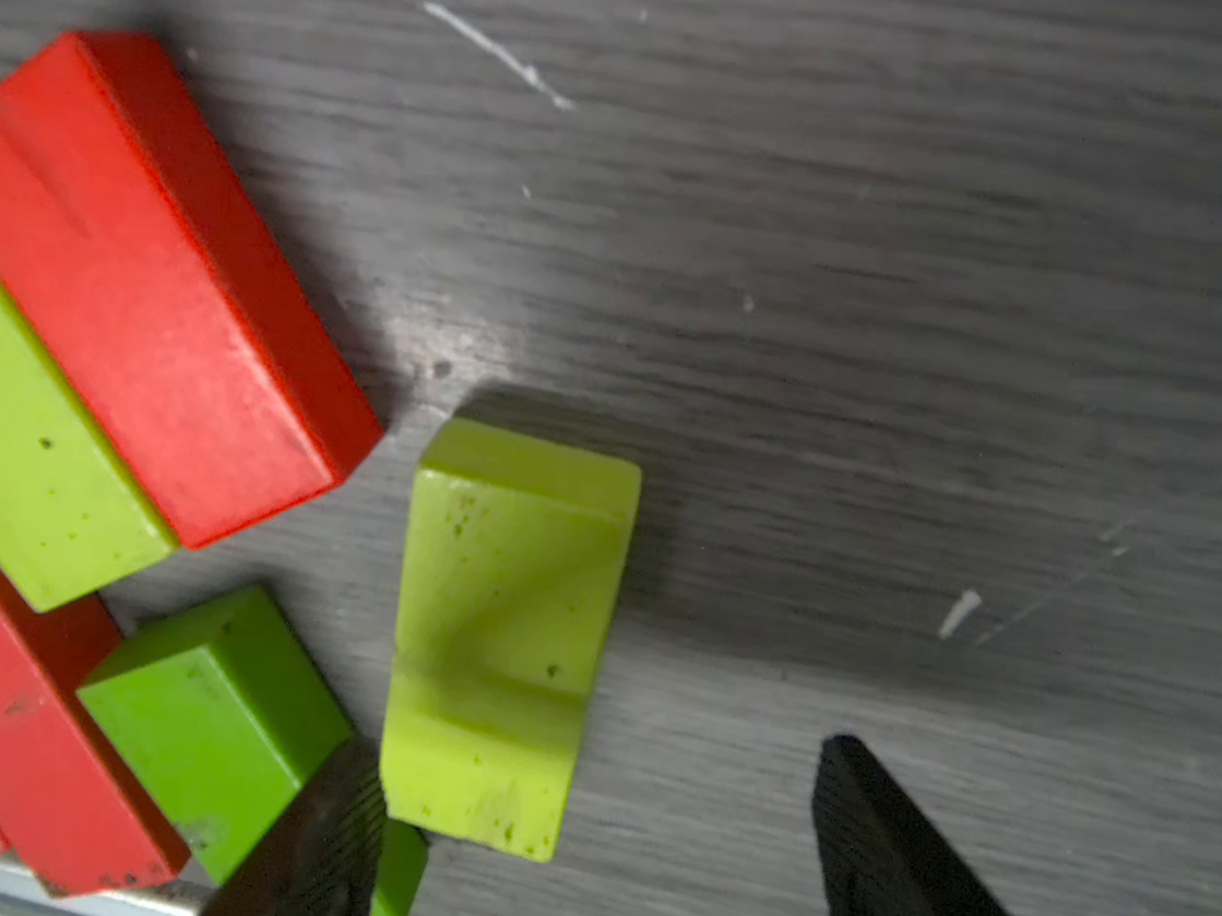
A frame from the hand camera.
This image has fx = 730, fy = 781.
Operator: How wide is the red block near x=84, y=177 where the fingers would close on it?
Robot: 3.1 centimeters
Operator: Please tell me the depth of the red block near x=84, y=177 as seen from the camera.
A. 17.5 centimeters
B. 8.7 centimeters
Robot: B. 8.7 centimeters
